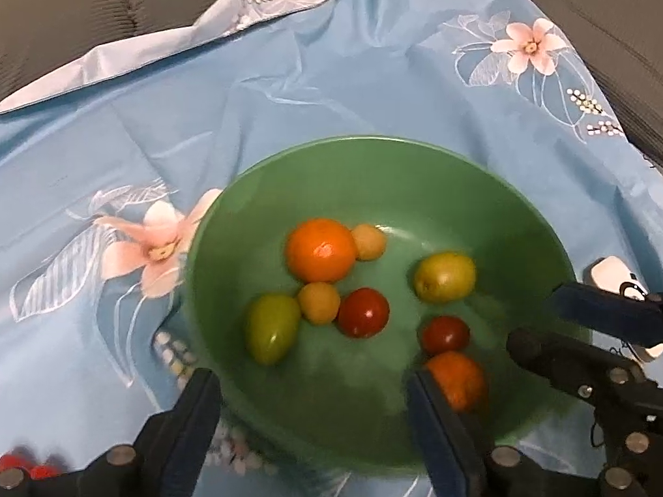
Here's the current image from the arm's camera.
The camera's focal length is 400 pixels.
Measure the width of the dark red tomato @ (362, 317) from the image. 2.9 centimeters
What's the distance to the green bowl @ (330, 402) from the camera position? 22.5 centimeters
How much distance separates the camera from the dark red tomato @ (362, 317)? 23.6 centimeters
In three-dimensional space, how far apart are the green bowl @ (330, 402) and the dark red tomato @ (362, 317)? 5.4 centimeters
